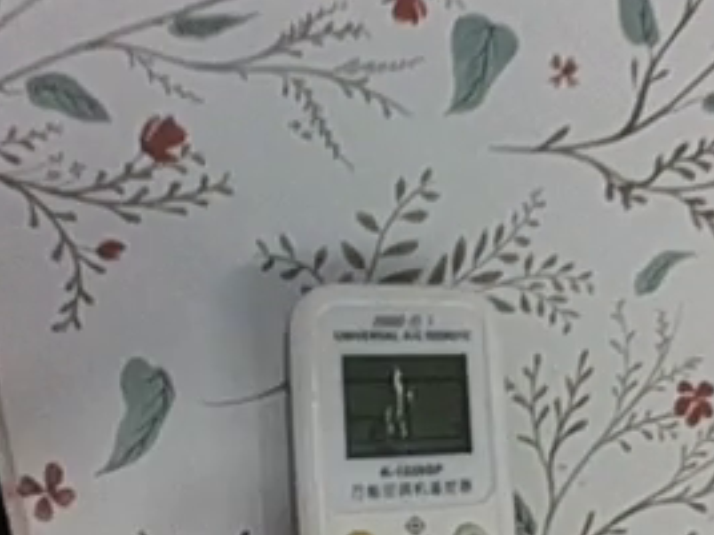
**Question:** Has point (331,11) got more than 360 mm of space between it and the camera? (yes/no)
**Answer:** No.

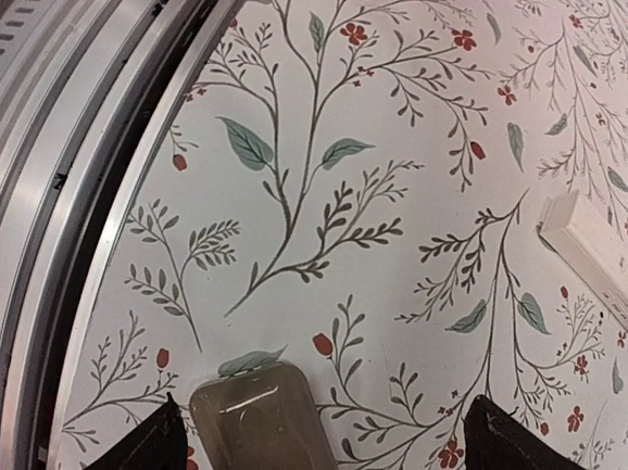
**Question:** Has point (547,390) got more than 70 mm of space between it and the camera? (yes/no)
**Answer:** Yes.

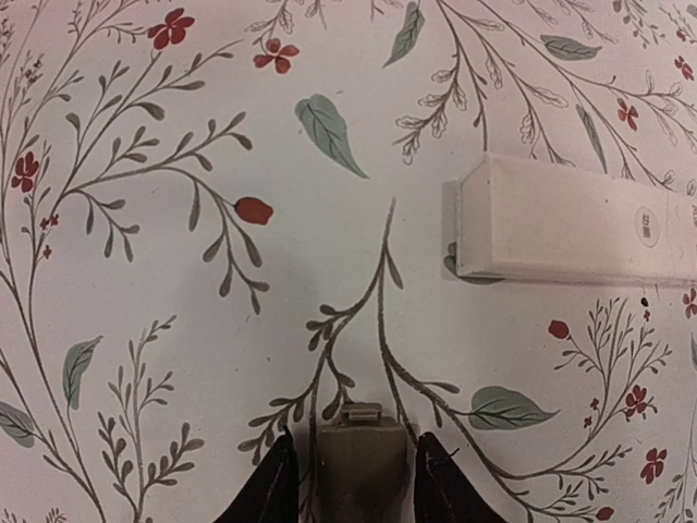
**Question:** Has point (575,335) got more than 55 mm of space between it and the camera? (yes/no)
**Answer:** Yes.

